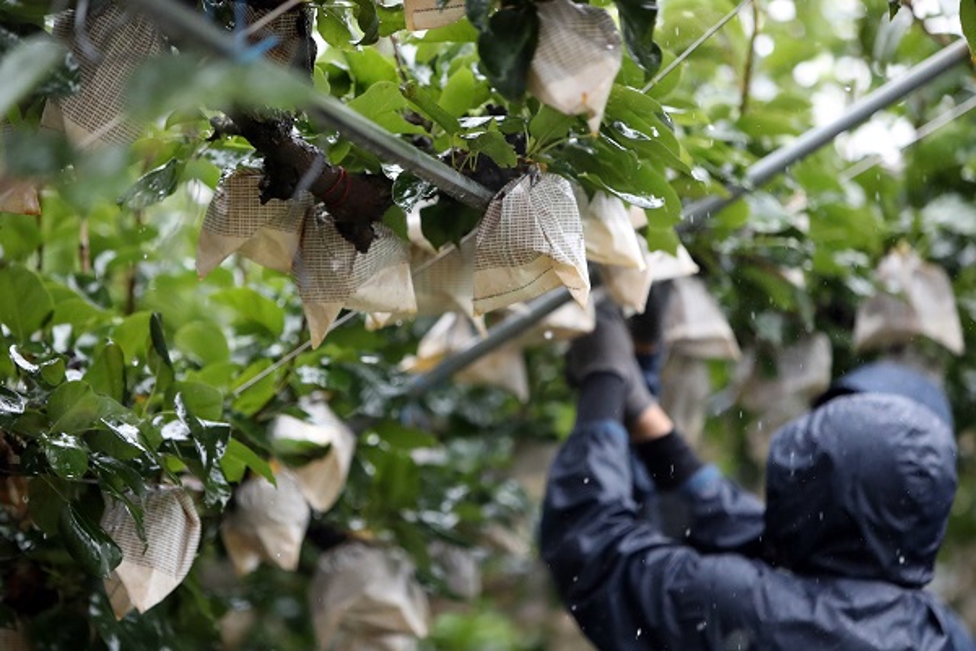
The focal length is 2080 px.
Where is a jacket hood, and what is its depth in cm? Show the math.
Pixel: (861, 490)
Edges: (770, 557), (947, 425)
Size in pixels = √((947 - 770)² + (557 - 425)²) = 221 px
Physical size ≈ 31.2 cm
Depth = focal length · physical size / size in pixels = 2080 · 31.2 / 221 = 293.6 cm
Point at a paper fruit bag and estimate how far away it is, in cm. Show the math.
Pixel: (529, 244)
Edges: (498, 308), (558, 176)
Size in pixels = √((558 - 498)² + (308 - 176)²) = 145 px
Physical size ≈ 17.0 cm
Depth = focal length · physical size / size in pixels = 2080 · 17.0 / 145 = 243.9 cm
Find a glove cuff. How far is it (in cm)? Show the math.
Pixel: (667, 459)
Edges: (635, 443), (695, 472)
Size in pixels = √((695 - 635)² + (472 - 443)²) = 67 px
Physical size ≈ 10.6 cm
Depth = focal length · physical size / size in pixels = 2080 · 10.6 / 67 = 329.1 cm
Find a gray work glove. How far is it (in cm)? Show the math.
Pixel: (610, 358)
Edges: (597, 301), (638, 414)
Size in pixels = √((638 - 597)² + (414 - 301)²) = 120 px
Physical size ≈ 18.6 cm
Depth = focal length · physical size / size in pixels = 2080 · 18.6 / 120 = 322.4 cm
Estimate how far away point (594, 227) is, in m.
2.598
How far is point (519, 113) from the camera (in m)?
2.516
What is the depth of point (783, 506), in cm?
299.4
